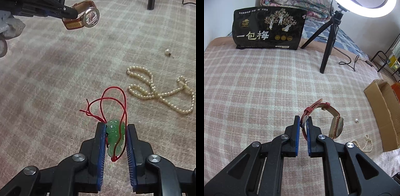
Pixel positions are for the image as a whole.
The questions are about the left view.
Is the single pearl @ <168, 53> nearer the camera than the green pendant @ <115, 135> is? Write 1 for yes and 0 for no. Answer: 0
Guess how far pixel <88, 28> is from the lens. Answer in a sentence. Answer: Pixel <88, 28> lies at roughly 29.3 centimeters from the camera.
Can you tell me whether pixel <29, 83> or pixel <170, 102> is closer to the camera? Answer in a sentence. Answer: Weighing pixel <29, 83> against pixel <170, 102> for camera distance, the nearer is pixel <170, 102>.
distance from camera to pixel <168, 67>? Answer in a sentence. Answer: Along the camera's viewing axis, pixel <168, 67> is 21.4 centimeters out.
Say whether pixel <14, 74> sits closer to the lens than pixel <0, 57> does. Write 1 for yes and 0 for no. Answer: 0
